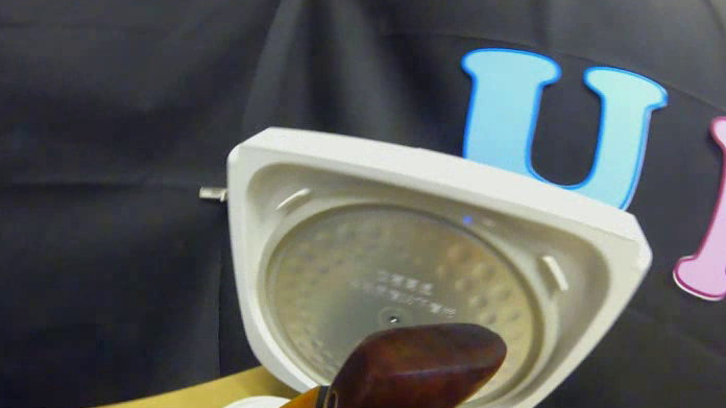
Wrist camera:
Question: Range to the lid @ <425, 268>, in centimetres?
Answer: 16.8

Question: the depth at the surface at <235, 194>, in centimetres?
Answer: 18.6

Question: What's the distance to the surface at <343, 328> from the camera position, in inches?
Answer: 8.0

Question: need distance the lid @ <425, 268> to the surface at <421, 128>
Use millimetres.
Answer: 441

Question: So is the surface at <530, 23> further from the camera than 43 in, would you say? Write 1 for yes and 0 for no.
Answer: 0

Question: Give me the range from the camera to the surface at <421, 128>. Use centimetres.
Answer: 56.1

